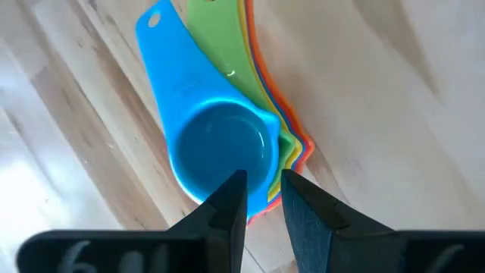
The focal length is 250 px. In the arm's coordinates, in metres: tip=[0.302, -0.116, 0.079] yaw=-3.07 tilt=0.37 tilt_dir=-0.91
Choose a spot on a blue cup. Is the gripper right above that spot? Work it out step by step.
Blue cup: pixel (220, 148)
Where the gripper would land: (272, 172)
Offset right in the image ~ -0.031 m
Offset up in the image ~ 0.011 m
Image right, in the arm's axes = (cos(yaw), sin(yaw)) = (cos(-3.07), sin(-3.07)) = (-0.997, -0.072)
Image up, in the arm's axes = (-sin(yaw), cos(yaw)) = (0.072, -0.997)
Move = offset right * image right + offset up * image up = -0.031 * (-0.997, -0.072) + 0.011 * (0.072, -0.997) = (0.032, -0.009) m
Goal = tip + move = (0.302, -0.116) + (0.032, -0.009) = (0.334, -0.125) m
Distance to move = sqrt(0.032**2 + (-0.009)**2) = 0.033 m
Lined up (within 0.02 m)? 0.033 >= 0.02, so no
